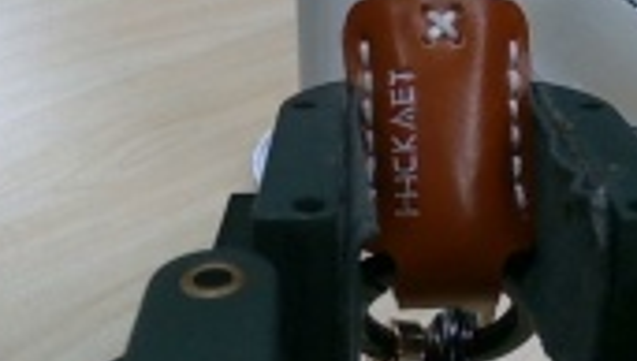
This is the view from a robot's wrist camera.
the keychain @ <437, 150>/the point at <39, 98> closer to camera ... The keychain @ <437, 150>.
the point at <605, 87> depth (from camera) ... 28.6 centimeters.
which nearer the point at <35, 221> or the point at <266, 273> ... The point at <266, 273>.
nearest to cam (the point at <217, 135>|the point at <20, 325>) ... The point at <20, 325>.
distance from camera to the point at <1, 258> ... 30.4 centimeters.
